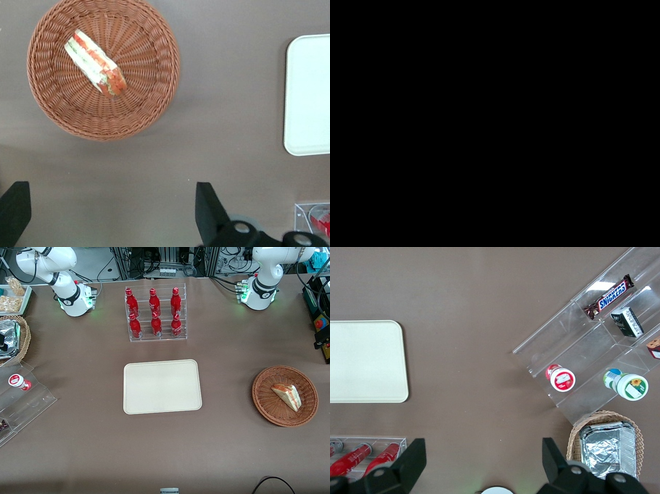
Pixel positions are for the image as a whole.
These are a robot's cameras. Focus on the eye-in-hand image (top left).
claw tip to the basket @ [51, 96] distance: 44.1 cm
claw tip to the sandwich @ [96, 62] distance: 34.6 cm
